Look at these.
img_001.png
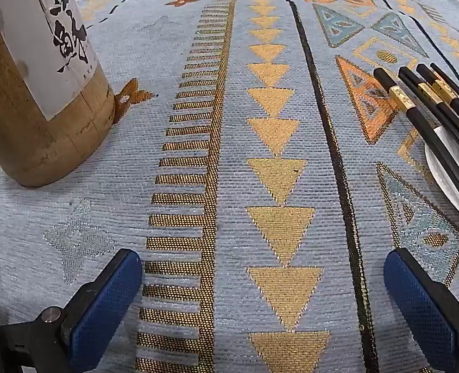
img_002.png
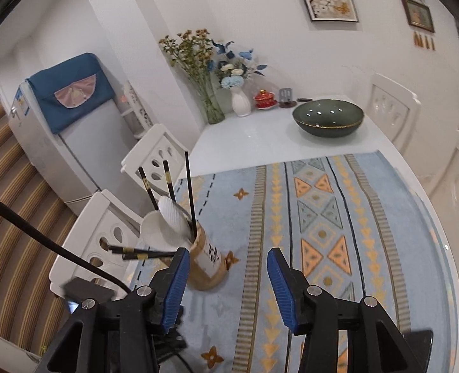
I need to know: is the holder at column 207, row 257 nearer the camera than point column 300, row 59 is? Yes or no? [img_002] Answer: Yes.
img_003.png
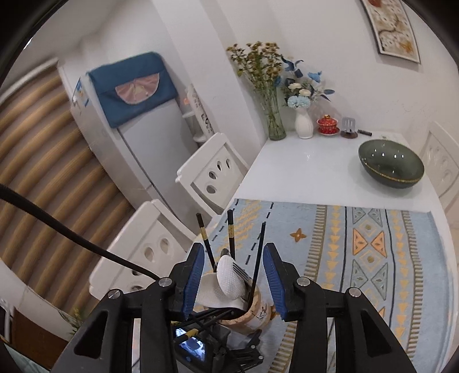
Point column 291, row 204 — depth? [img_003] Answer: Point column 291, row 204 sits about 20.7 inches away.
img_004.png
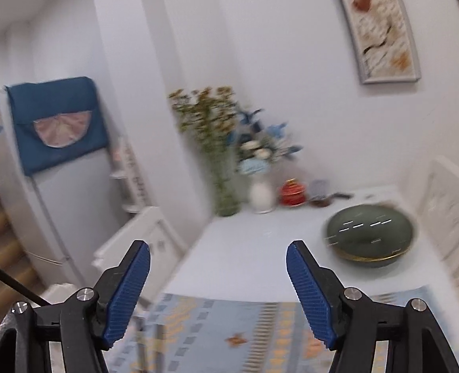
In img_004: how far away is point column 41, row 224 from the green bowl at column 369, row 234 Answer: Around 49.8 inches.
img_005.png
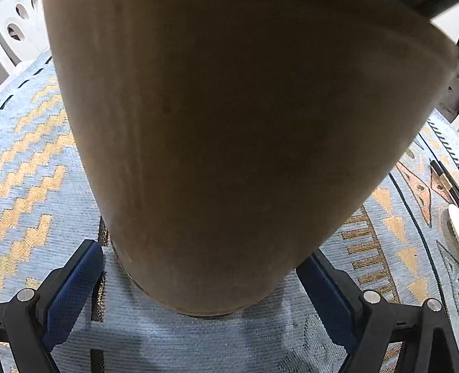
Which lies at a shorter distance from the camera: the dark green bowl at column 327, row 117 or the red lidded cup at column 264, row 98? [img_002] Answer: The dark green bowl.
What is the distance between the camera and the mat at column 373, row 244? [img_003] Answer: Its depth is about 12.6 inches.
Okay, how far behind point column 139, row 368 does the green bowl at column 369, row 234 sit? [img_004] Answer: That's about 9.6 inches.
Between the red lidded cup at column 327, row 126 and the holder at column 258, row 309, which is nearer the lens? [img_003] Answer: It looks like the holder is nearer.
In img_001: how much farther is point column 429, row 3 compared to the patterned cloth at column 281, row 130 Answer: Around 5.3 inches deeper.
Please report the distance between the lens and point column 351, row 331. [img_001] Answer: About 3.7 inches.
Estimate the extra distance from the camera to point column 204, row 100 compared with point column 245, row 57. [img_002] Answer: Estimated 6.8 inches.
